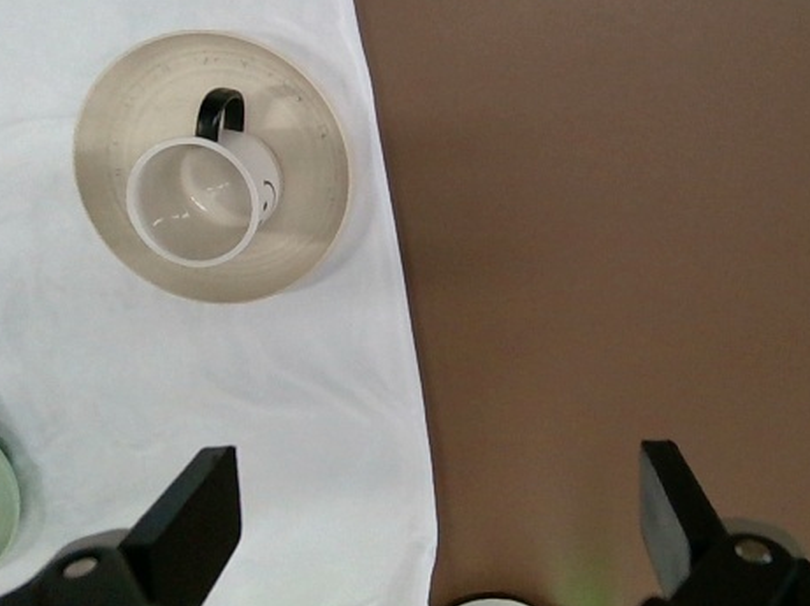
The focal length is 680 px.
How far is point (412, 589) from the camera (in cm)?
67.4
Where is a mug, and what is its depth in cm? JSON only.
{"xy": [194, 201], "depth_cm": 57.9}
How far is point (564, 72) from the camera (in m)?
0.565
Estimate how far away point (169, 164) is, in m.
0.545
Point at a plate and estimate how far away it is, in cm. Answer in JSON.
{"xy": [301, 127], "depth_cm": 56.6}
